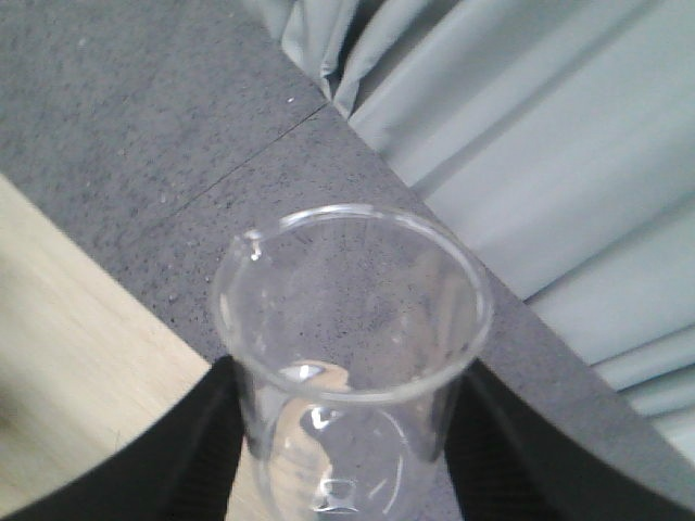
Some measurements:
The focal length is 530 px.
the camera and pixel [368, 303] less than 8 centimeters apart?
nope
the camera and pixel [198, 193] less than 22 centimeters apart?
nope
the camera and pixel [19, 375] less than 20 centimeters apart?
nope
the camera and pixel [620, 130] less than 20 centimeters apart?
nope
